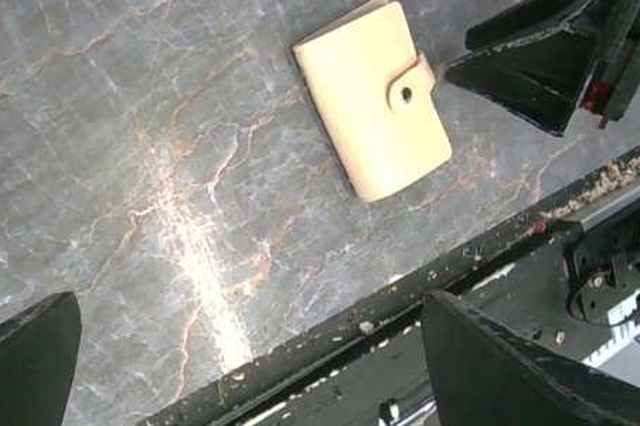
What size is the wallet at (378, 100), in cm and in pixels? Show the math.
True span ≈ 10.9 cm
Opposite edges: (340, 19), (417, 180)
Span in pixels = √((417 - 340)² + (180 - 19)²) = 178 px
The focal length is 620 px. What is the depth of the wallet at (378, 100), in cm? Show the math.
Distance from the camera = focal length × true span / span in pixels = 620 × 10.9 / 178 = 38.0 cm
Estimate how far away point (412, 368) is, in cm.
42.9
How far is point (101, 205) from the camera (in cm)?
32.4
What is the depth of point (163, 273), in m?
0.344
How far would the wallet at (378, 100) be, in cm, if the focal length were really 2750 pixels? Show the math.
Distance from the camera = focal length × true span / span in pixels = 2750 × 10.9 / 178 = 168.4 cm
